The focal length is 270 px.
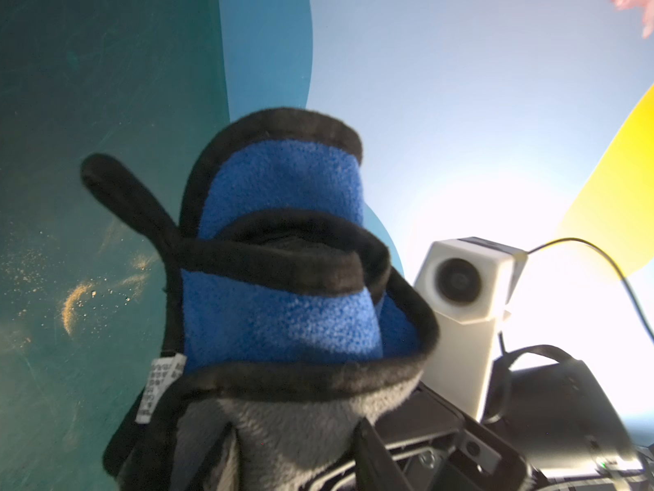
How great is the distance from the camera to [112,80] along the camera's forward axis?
18.2 centimetres

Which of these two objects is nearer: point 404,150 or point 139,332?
point 139,332

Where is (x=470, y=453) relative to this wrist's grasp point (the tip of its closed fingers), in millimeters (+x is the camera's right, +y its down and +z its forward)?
(75, 33, 36)

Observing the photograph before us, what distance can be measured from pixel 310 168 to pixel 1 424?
0.217 meters

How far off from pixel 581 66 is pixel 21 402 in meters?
0.567

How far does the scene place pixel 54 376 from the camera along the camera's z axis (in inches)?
6.20

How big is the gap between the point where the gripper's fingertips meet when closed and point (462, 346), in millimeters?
91

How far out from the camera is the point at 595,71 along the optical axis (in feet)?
1.133

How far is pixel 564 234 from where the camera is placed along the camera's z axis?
44.5 centimetres

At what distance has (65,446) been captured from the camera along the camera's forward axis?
16.9 centimetres

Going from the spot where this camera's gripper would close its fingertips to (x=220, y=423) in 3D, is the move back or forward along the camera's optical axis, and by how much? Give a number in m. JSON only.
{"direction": "back", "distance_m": 0.027}

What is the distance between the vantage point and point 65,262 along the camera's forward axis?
15.9cm

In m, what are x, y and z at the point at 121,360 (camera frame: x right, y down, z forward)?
(-0.178, 0.092, 0.214)

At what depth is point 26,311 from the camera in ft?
0.454

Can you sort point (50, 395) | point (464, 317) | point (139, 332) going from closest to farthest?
point (464, 317)
point (50, 395)
point (139, 332)

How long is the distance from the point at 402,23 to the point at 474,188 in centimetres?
21.9

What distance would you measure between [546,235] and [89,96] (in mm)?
558

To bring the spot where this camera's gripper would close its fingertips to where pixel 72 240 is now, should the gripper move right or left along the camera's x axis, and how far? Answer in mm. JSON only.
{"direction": "left", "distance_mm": 156}

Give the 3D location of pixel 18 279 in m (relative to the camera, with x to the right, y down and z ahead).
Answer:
(-0.171, 0.017, 0.133)

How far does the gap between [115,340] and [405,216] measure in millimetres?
404

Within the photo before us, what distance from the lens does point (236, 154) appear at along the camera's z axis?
0.253ft

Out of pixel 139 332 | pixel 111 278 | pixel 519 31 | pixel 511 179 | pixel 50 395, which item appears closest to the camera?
pixel 50 395

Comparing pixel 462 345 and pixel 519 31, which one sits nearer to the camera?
pixel 462 345

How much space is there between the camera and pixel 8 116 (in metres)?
0.125

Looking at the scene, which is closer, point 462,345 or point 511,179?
point 462,345

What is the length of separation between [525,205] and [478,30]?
22.4 centimetres

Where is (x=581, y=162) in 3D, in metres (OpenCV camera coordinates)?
(0.319, -0.097, 0.392)
